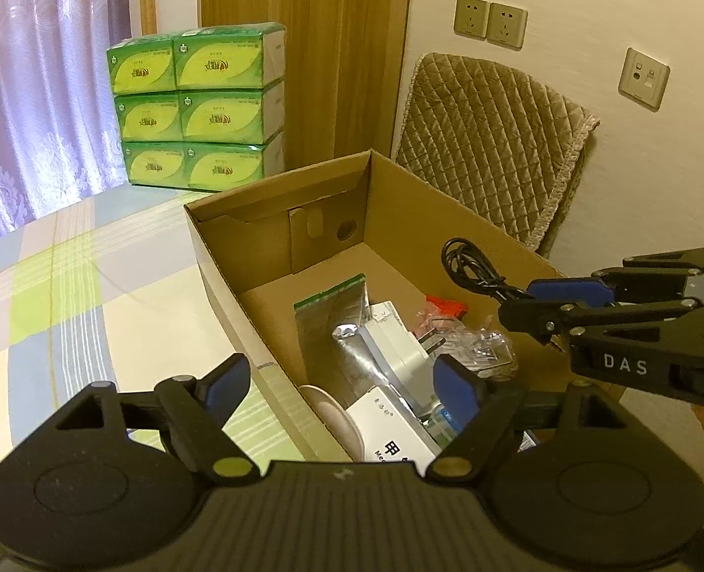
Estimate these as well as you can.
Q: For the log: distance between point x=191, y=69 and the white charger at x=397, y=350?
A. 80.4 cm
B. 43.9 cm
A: B
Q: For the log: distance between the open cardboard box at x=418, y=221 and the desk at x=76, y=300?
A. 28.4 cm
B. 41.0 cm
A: B
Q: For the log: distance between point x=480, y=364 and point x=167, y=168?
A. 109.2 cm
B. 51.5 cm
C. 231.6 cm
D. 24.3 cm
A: B
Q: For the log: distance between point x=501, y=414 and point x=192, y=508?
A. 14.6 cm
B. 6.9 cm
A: B
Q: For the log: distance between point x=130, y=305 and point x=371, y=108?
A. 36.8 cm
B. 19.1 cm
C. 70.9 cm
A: C
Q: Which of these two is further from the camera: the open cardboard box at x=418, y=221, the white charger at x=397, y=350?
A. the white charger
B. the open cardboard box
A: B
